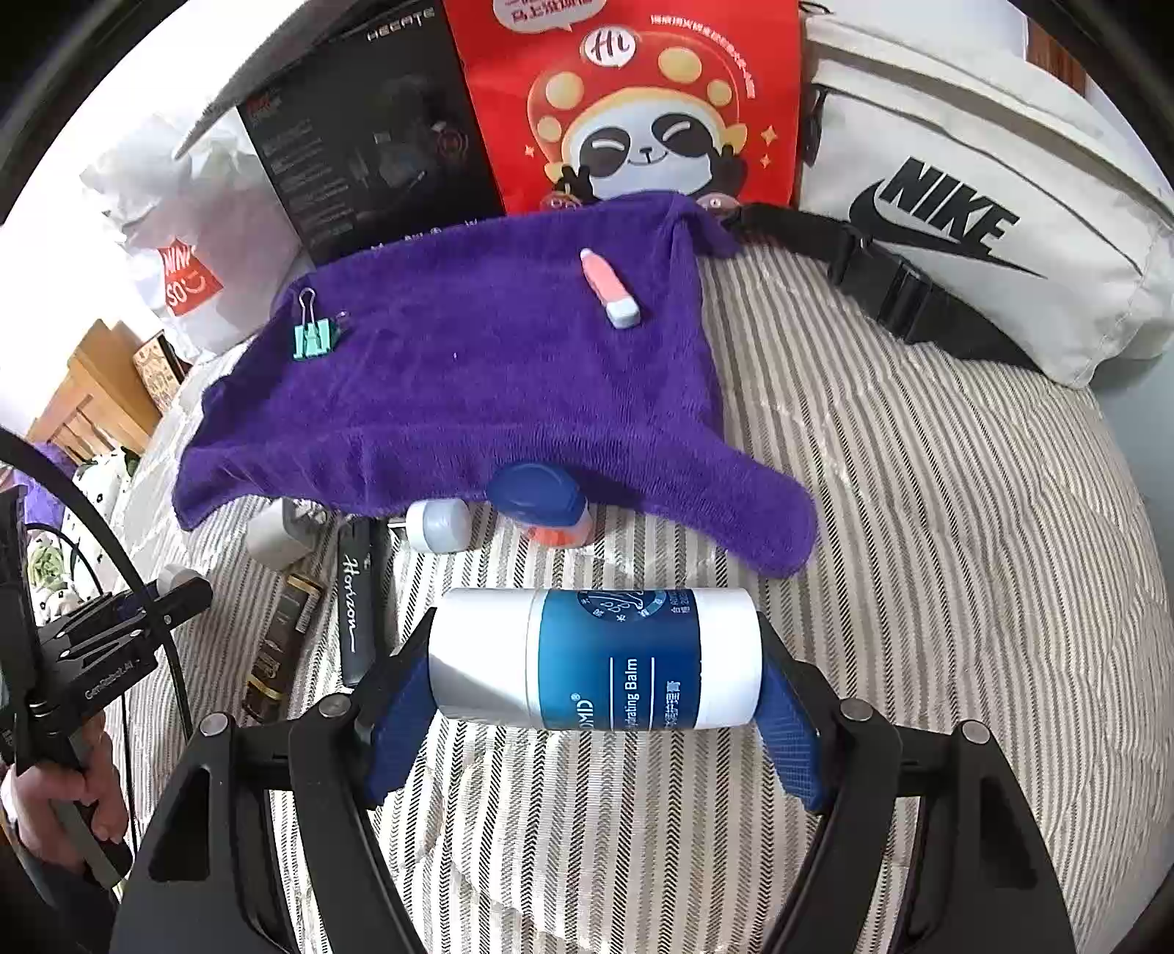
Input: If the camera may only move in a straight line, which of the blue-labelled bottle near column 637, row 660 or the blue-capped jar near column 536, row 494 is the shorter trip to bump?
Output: the blue-labelled bottle
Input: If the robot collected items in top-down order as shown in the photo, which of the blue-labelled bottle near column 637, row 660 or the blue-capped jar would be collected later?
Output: the blue-labelled bottle
